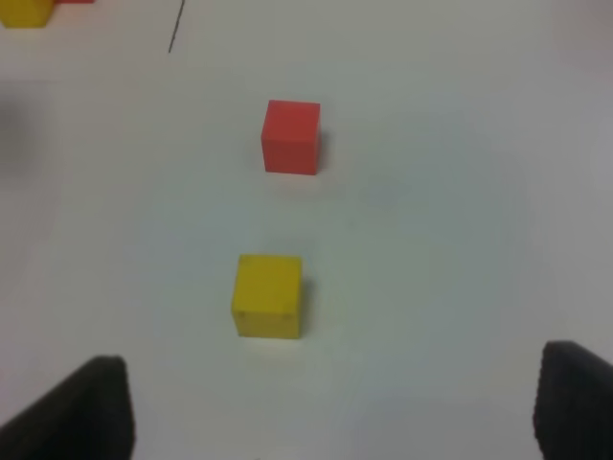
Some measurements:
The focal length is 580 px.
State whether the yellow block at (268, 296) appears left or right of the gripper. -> left
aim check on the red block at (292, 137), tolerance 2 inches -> yep
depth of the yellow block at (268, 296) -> 14.2 inches
